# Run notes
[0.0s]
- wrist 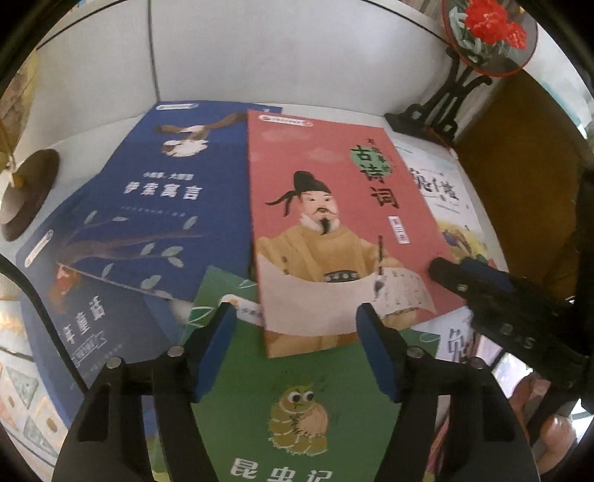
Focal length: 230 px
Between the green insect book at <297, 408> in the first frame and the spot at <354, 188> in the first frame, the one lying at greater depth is the spot at <354, 188> in the first frame.
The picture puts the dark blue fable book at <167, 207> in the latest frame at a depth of 144 millimetres.
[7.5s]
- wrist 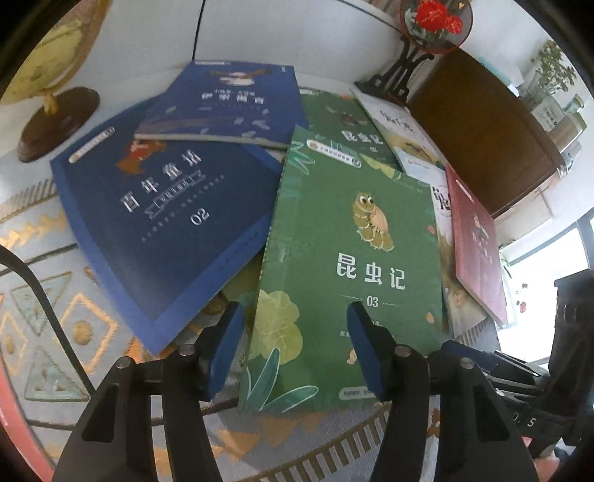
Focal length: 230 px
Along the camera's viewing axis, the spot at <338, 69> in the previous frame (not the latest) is 214 millimetres out.
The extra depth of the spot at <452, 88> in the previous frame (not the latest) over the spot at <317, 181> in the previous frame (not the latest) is 39 millimetres.
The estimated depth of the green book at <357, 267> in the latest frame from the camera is 157 millimetres.
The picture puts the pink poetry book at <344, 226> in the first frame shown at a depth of 156 millimetres.
